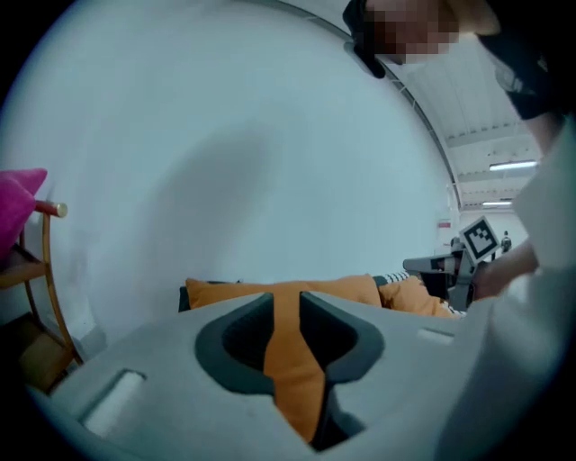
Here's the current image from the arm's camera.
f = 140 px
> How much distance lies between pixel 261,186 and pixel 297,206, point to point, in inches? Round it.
Best guess: 5 inches.
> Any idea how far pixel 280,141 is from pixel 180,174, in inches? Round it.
Estimated: 13 inches.
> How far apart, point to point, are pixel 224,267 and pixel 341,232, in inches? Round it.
Roughly 17 inches in a straight line.
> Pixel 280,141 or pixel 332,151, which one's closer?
That would be pixel 280,141.
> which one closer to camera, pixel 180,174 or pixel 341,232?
I'd say pixel 180,174.
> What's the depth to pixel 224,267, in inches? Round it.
It's about 13 inches away.
